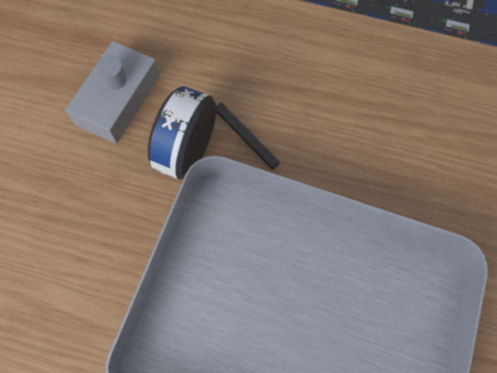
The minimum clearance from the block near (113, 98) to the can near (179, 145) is 5 cm.
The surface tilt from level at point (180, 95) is 26 degrees.
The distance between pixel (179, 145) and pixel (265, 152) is 11 cm.
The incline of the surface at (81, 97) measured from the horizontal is 0 degrees.
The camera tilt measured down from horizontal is 70 degrees.
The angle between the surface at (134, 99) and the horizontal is 89 degrees.
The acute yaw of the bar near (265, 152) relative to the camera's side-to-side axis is 48 degrees.
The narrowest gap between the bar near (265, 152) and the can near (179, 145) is 2 cm.
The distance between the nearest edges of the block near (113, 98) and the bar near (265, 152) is 7 cm.
